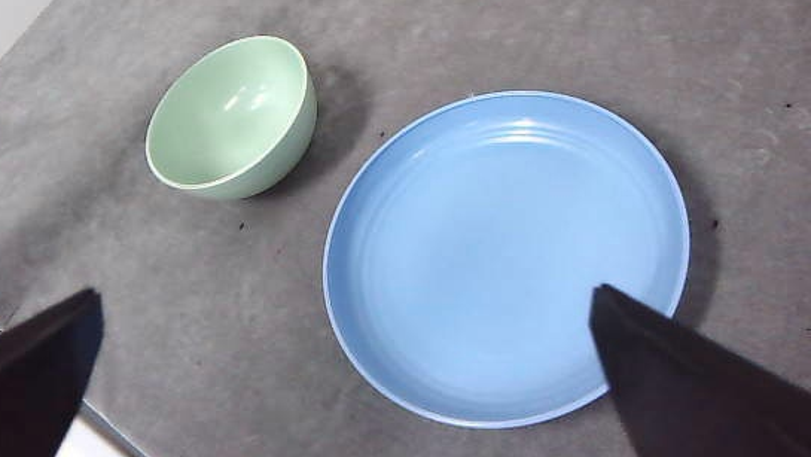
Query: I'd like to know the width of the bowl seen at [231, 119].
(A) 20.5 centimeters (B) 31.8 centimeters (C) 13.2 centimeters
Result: (C)
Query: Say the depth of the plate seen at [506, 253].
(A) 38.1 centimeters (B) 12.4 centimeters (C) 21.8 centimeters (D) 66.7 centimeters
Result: (A)
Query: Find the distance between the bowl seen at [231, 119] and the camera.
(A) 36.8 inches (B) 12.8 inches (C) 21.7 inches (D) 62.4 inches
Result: (C)
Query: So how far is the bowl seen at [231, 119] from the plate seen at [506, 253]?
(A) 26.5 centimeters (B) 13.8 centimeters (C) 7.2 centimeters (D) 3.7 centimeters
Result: (A)
